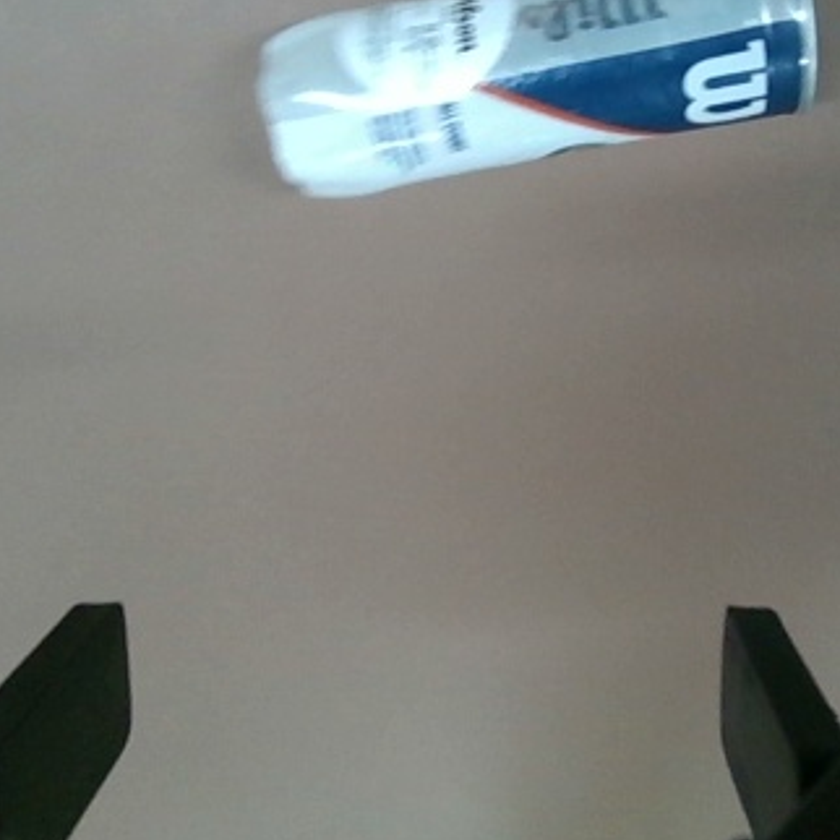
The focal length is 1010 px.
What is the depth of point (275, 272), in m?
0.489
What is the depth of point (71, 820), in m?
0.129
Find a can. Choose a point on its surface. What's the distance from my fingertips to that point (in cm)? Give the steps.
Where the fingertips would meet: pixel (424, 664), depth ~ 16.4 cm
Can: pixel (674, 37), depth ~ 37.7 cm
Ahead = object depth - fingertip depth = 37.7 - 16.4 = 21.3 cm
Right of the fingertips ~ 8.0 cm
Down from the fingertips ~ -15.4 cm
Distance = sqrt(ahead**2 + right**2 + down**2) = sqrt(21.3**2 + 8.0**2 + (-15.4)**2) = 27.5 cm
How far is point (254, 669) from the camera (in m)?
0.561
